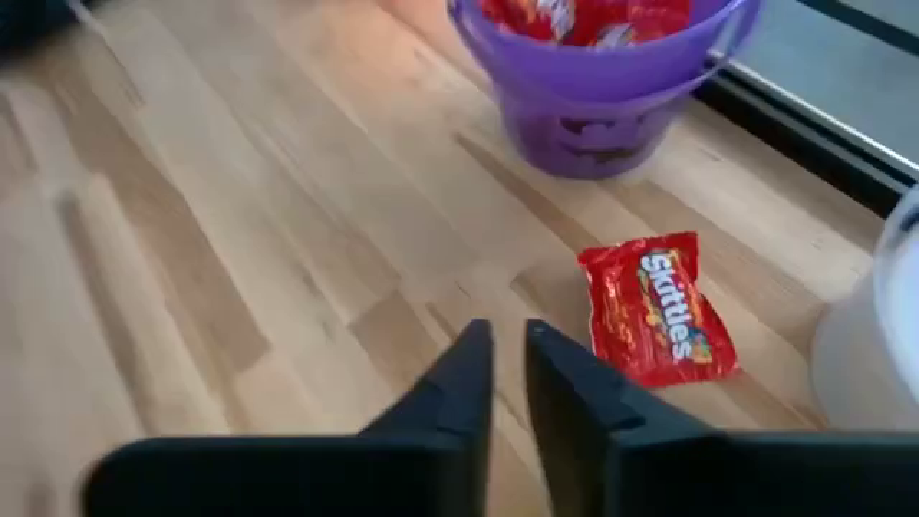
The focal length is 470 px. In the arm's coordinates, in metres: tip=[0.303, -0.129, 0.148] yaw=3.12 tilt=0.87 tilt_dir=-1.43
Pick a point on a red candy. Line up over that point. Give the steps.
Red candy: pixel (658, 332)
Going straight down, the gripper lands at: (543, 434)
Offset right in the image ≈ 0.063 m
Offset up in the image ≈ 0.046 m
Image right, in the arm's axes = (cos(yaw), sin(yaw)) = (cos(3.12), sin(3.12)) = (-1.000, 0.022)
Image up, in the arm's axes = (-sin(yaw), cos(yaw)) = (-0.022, -1.000)
Move = offset right × image right + offset up × image up = 0.063 × (-1.000, 0.022) + 0.046 × (-0.022, -1.000) = (-0.064, -0.045) m
Target = tip + move = (0.303, -0.129) + (-0.064, -0.045) = (0.239, -0.174) m
Distance to move = √((-0.064)² + (-0.045)²) = 0.078 m
Lined up before the move (within 0.02 m)? 0.078 ≥ 0.02, so no
